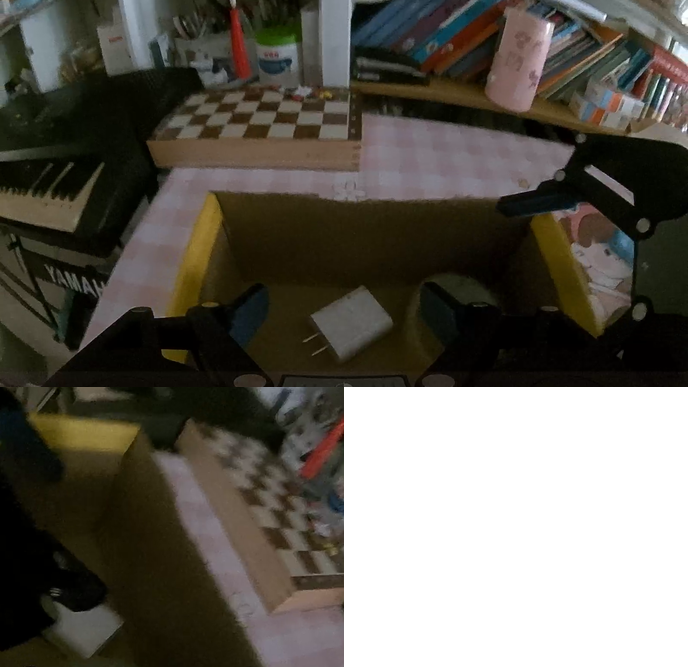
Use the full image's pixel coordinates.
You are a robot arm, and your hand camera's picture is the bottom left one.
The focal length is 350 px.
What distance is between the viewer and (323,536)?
0.425 m

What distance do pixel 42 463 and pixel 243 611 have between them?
242 millimetres

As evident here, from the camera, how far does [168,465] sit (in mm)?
466

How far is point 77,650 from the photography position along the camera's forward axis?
0.695 ft

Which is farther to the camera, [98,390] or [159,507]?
[98,390]

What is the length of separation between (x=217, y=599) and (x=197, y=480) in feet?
0.992

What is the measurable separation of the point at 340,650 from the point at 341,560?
0.109 m

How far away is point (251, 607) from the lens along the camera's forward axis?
0.347 metres

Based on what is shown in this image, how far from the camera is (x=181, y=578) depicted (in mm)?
199

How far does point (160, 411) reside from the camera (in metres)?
0.508

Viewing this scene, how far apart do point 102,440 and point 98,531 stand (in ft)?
0.281

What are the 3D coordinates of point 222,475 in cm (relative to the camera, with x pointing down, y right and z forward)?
(-6.2, 6.0, 42.2)

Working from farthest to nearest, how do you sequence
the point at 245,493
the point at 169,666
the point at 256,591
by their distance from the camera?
the point at 245,493 → the point at 256,591 → the point at 169,666

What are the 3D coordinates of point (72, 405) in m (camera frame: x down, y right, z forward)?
(-0.175, -0.135, 0.477)

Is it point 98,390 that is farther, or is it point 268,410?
point 268,410

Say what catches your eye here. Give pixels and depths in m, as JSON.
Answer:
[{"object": "charger", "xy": [87, 630], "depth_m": 0.222}]

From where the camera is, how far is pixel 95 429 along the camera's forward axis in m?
0.236

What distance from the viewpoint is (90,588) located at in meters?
0.125
